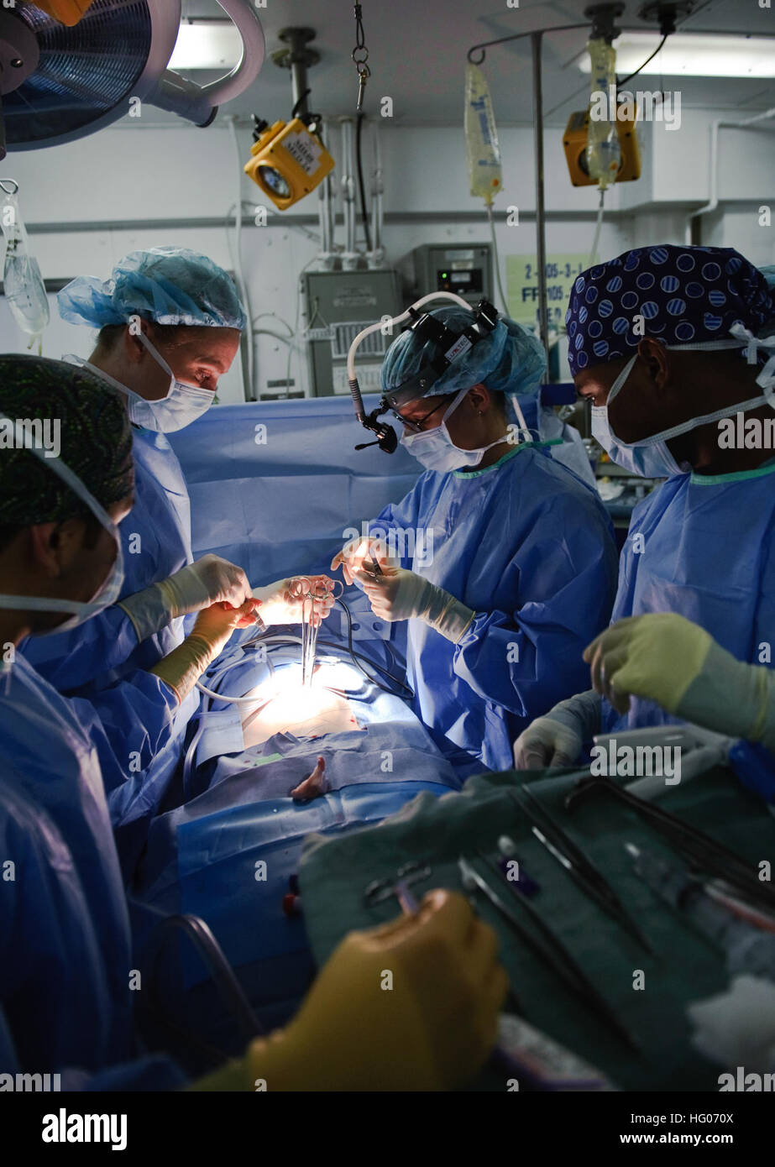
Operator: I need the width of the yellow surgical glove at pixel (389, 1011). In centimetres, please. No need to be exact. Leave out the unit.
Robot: 12
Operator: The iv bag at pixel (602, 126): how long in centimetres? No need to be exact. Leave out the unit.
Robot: 29
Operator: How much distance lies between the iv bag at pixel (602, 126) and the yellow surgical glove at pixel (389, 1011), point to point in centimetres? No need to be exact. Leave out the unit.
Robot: 167
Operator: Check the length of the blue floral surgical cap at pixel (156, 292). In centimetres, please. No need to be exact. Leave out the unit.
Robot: 25
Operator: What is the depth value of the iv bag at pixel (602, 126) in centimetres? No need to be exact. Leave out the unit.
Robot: 176
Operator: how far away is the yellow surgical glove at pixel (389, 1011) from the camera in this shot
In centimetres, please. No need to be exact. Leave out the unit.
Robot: 63
